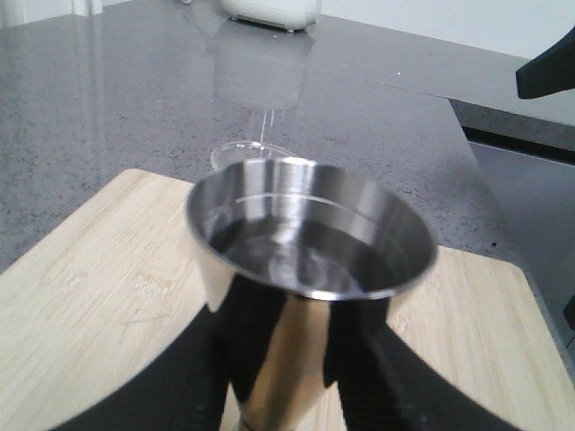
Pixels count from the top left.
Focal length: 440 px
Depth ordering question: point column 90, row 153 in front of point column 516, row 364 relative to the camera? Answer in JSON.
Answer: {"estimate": false}
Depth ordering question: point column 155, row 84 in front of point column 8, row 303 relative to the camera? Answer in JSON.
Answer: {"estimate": false}
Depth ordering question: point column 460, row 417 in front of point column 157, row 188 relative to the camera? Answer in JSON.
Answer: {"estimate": true}
